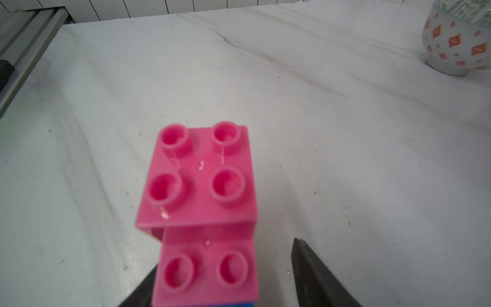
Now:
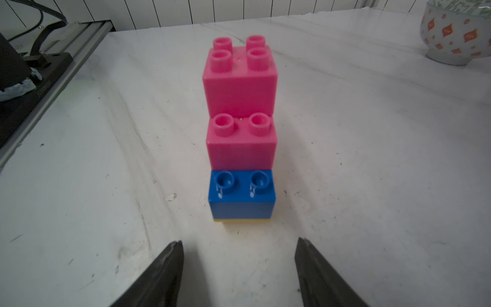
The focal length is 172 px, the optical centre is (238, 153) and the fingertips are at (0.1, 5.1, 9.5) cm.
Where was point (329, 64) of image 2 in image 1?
[326, 74]
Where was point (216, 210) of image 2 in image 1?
out of view
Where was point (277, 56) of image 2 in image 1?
[268, 63]
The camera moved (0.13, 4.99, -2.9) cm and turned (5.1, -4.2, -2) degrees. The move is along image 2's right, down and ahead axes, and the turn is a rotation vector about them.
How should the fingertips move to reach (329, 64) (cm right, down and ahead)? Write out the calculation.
In image 1: (326, 74)
Lens distortion: small
Without the rotation = (326, 74) rotated by (-5.1, 4.2, 2) degrees = (342, 92)
Disparity in y = 92 − 64 = 28 px
Pixels from centre = 92 − 153 = -61 px
Depth = (focal length × move down − pixels from centre × move ahead) / disparity = (172 × 4.99 − (-61) × (-2.9)) / 28 = (858.28 − 176.9) / 28 = 681.38 / 28 = 24.3 cm
Right of the camera ≈ 12.9 cm
Down from the camera ≈ -11.7 cm
From the fingertips = (right, down, depth) − fingertips = (12.9, -11.7, 24.3) − (0.1, 5.1, 9.5) = (12.8, -16.8, 14.8) cm
Is that point where the fingertips would close? no
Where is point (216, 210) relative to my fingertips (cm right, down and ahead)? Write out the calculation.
In image 1: out of view, so can't triangulate
Estimated depth ≈ 8.8 cm
Right of the camera ≈ -1.1 cm
Down from the camera ≈ 2.7 cm
From the fingertips = (right, down, depth) − fingertips = (-1.1, 2.7, 8.8) − (0.1, 5.1, 9.5) = (-1.2, -2.4, -0.7) cm
Is that point where the fingertips would close? no
